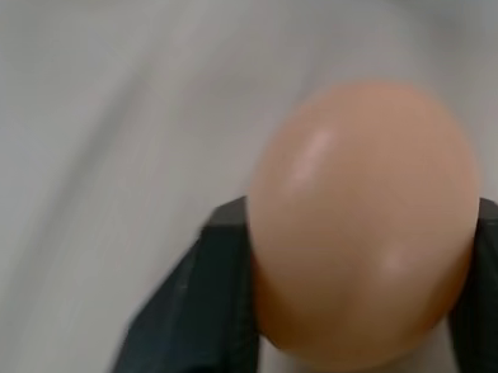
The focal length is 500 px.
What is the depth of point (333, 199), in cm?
7.0
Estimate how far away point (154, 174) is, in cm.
12.5
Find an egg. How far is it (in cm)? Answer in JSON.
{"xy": [365, 223], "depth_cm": 6.9}
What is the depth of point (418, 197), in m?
0.072
